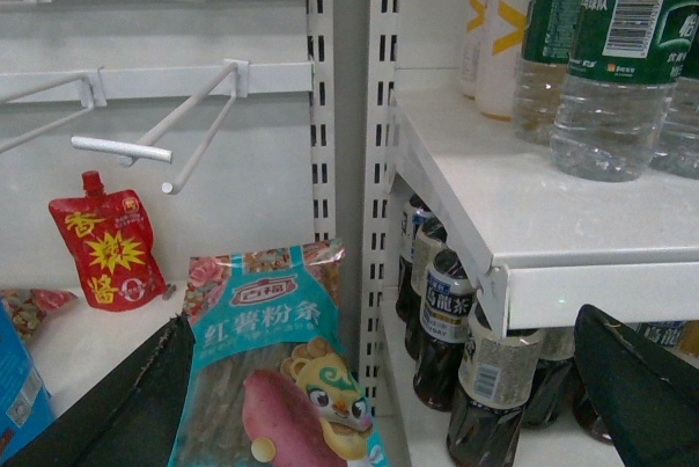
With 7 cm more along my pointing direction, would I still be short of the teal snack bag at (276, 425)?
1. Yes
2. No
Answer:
1
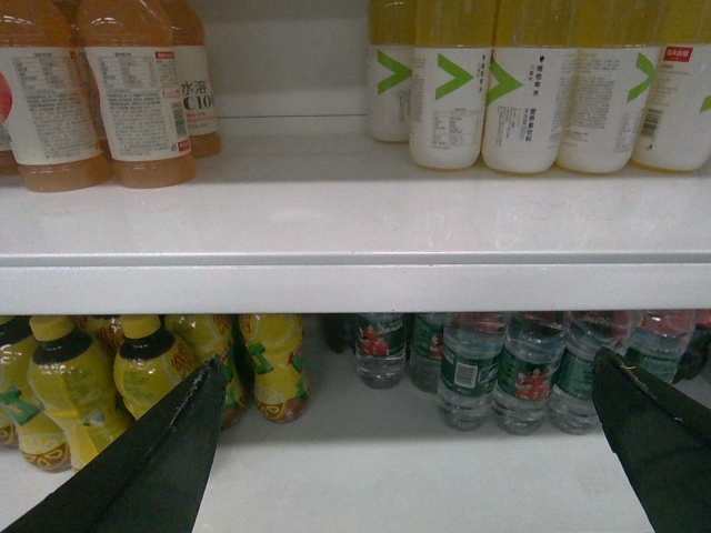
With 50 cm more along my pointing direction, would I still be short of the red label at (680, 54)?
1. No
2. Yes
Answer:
1
